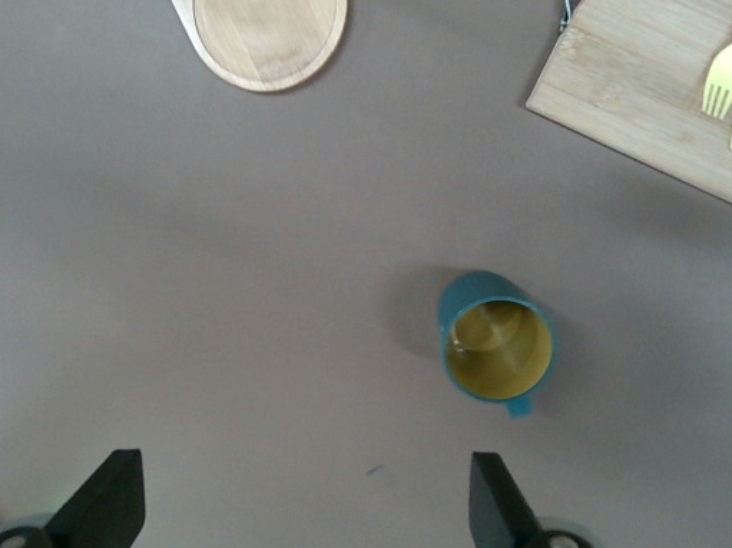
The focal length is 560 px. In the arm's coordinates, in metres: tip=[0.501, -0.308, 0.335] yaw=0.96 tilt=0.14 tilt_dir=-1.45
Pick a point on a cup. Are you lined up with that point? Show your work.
Cup: pixel (497, 332)
Going straight down, the gripper lands at: (369, 273)
Gap right in the image ≈ 0.114 m
Gap up in the image ≈ -0.052 m
Image right, in the arm's axes = (cos(yaw), sin(yaw)) = (cos(0.96), sin(0.96)) = (0.574, 0.819)
Image up, in the arm's axes = (-sin(yaw), cos(yaw)) = (-0.819, 0.574)
Move = gap right * image right + gap up * image up = 0.114 * (0.574, 0.819) + (-0.052) * (-0.819, 0.574) = (0.108, 0.064) m
New position = tip + move = (0.501, -0.308) + (0.108, 0.064) = (0.609, -0.244) m
Distance to move = sqrt(0.108^2 + 0.064^2) = 0.126 m
Lined up (within 0.02 m)? 0.126 >= 0.02, so no
